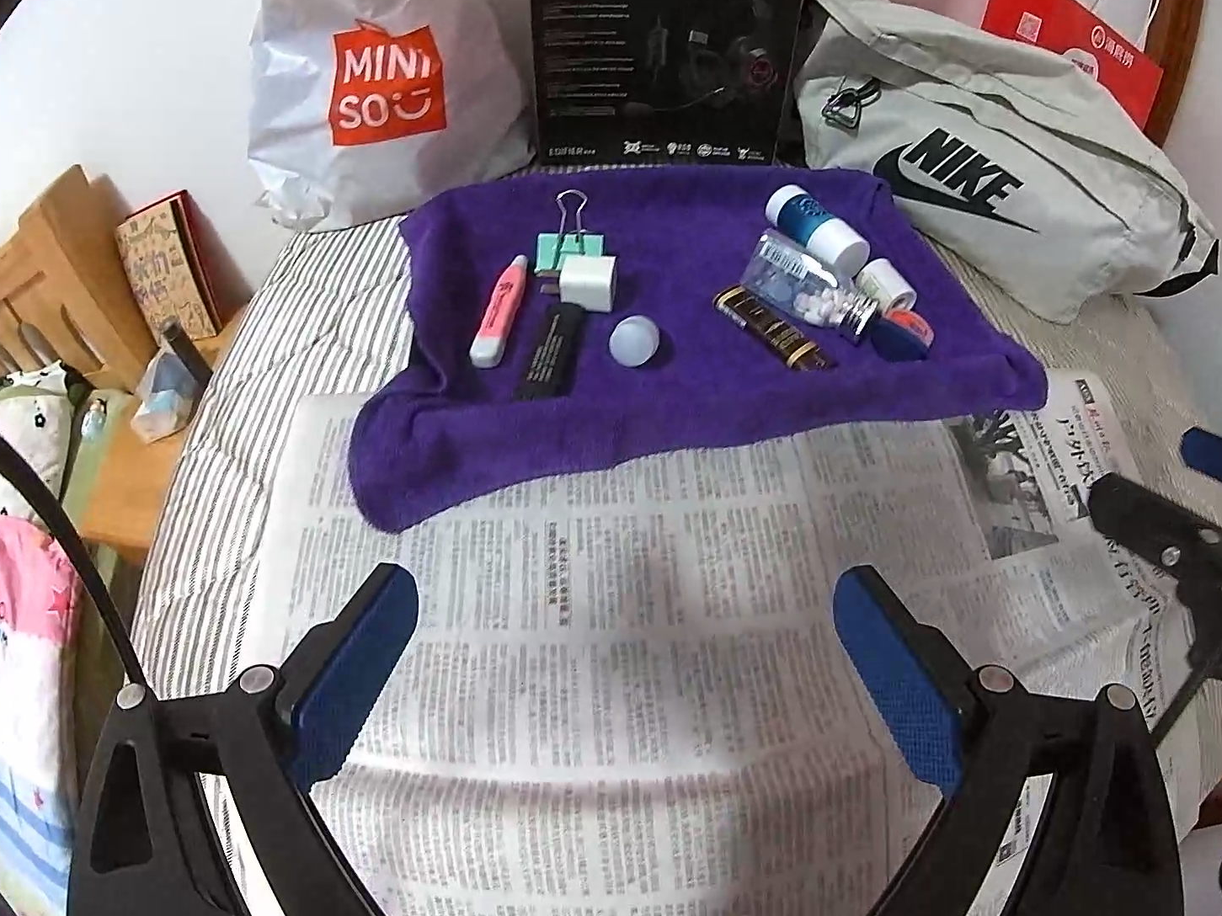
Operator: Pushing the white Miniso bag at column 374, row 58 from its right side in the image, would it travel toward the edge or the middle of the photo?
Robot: The edge
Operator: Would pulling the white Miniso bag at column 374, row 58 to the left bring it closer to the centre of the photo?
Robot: No
